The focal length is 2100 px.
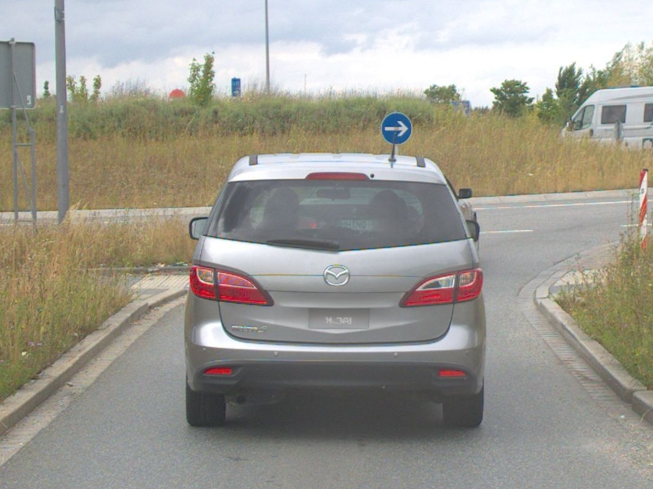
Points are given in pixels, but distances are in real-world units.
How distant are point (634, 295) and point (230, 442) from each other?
4.63 meters

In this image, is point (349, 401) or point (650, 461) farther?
point (349, 401)

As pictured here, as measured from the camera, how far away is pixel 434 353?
1143 centimetres

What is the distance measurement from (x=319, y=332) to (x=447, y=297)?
72 cm

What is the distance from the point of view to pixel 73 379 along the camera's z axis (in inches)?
557

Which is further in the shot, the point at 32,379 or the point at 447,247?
the point at 32,379

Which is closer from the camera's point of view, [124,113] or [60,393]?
[60,393]

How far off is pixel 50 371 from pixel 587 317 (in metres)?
6.45

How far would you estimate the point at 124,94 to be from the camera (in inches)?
1861

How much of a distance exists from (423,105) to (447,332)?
117ft

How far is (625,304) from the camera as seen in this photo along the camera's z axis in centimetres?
1762

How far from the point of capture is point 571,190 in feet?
128

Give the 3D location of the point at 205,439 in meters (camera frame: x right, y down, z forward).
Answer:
(-0.67, 1.08, 11.73)

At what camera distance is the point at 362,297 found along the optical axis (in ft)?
37.3

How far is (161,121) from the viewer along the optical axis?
43.9 m

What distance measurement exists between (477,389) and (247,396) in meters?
1.26

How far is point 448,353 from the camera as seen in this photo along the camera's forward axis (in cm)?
1142

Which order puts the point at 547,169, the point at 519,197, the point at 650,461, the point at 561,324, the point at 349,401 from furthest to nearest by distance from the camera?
the point at 547,169
the point at 519,197
the point at 561,324
the point at 349,401
the point at 650,461

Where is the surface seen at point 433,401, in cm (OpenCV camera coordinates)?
(60, 88, 1182)

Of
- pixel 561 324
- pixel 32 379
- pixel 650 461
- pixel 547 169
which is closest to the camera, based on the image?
pixel 650 461

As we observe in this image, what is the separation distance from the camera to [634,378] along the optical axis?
46.3 ft

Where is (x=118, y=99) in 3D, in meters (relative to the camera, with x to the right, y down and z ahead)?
(-4.66, -3.24, 47.00)

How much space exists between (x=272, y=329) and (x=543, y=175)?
28566 millimetres
